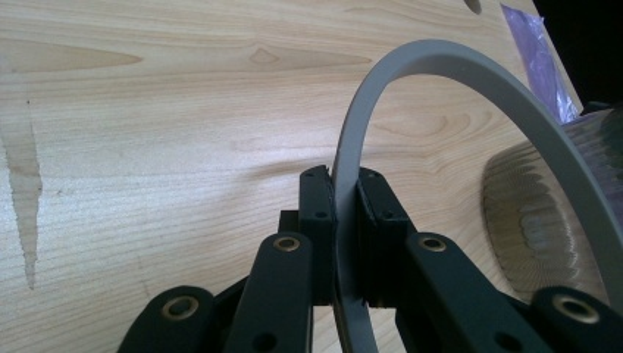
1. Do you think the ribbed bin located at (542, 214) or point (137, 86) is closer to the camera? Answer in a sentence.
Between the ribbed bin located at (542, 214) and point (137, 86), the one more in the foreground is point (137, 86).
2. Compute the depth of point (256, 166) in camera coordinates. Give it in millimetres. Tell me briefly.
Point (256, 166) is at a depth of 180 millimetres.
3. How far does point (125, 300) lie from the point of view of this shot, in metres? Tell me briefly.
The range from the camera to point (125, 300) is 0.130 metres.
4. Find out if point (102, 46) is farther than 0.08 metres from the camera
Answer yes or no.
yes
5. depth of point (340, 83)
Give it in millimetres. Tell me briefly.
The distance from the camera to point (340, 83) is 236 millimetres.
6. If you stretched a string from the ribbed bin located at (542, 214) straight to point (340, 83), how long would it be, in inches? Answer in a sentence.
distance from the ribbed bin located at (542, 214) to point (340, 83) is roughly 7.4 inches
